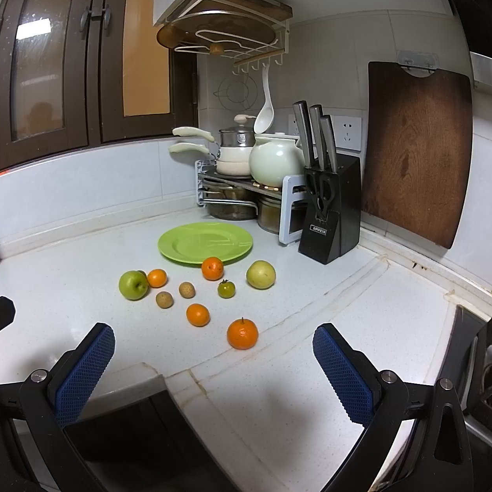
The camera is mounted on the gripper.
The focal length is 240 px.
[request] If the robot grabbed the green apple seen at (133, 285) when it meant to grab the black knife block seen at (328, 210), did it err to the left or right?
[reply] Left.
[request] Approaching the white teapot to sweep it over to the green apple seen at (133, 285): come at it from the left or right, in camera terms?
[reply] Right.
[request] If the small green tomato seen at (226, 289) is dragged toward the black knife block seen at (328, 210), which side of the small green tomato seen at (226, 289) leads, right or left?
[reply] Right.
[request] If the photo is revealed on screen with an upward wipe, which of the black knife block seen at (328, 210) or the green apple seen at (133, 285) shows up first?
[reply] The green apple.
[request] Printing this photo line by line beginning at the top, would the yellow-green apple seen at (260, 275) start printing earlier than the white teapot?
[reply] No.
